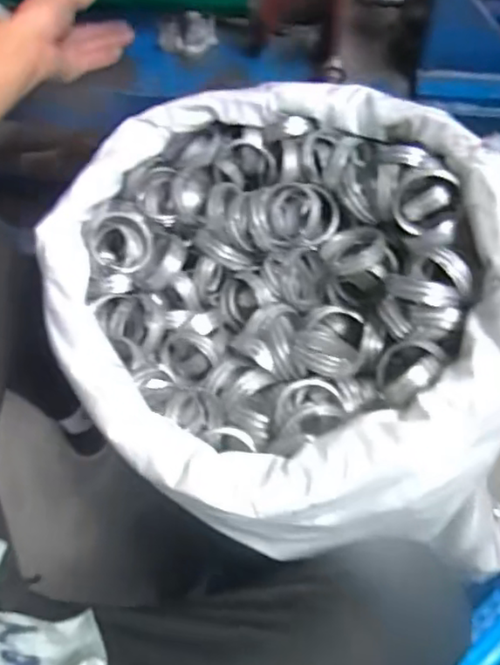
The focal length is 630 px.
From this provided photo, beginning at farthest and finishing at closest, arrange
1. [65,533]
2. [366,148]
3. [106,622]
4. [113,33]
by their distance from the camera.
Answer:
[65,533] → [113,33] → [366,148] → [106,622]

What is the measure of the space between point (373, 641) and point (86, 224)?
15.70 inches

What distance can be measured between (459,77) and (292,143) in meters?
0.170

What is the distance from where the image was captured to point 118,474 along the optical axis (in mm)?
945

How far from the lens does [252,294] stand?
590 mm

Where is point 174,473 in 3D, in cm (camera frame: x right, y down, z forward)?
(-5.2, 9.7, 44.1)

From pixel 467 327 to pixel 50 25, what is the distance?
17.35 inches

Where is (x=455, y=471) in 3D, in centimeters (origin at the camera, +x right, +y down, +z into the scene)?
(15.0, 10.2, 48.3)

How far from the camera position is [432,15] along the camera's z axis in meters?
0.553

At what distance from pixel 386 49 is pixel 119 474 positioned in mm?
678

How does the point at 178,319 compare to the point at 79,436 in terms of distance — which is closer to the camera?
the point at 178,319

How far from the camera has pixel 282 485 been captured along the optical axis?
432 millimetres

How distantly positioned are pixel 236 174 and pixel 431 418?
31.4 centimetres

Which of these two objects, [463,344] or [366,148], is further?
[366,148]

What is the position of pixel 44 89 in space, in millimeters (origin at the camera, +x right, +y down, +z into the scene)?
(-214, -254, 630)

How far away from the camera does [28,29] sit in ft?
1.759

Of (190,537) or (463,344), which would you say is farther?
(190,537)

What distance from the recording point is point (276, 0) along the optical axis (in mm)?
585

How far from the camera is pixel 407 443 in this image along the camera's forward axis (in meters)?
0.426

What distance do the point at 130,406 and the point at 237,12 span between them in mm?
416

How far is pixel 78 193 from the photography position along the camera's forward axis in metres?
0.557

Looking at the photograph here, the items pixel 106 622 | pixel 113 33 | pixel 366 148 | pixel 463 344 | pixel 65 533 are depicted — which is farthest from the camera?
pixel 65 533

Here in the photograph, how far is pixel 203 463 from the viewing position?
1.459 ft
